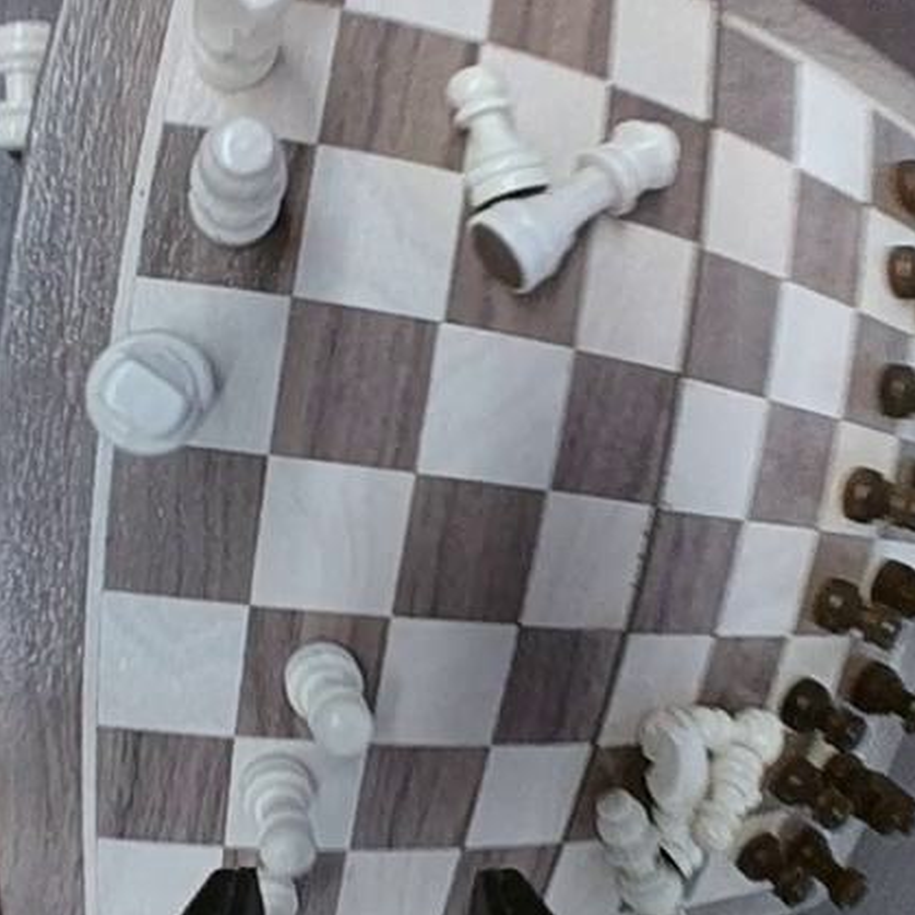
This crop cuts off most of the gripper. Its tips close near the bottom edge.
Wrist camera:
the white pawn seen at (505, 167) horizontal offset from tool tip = 1.0 inches right.
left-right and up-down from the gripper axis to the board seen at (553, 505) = 1.6 inches right; 1.0 inches up.
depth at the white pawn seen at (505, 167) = 4.9 inches.
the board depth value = 6.1 inches.
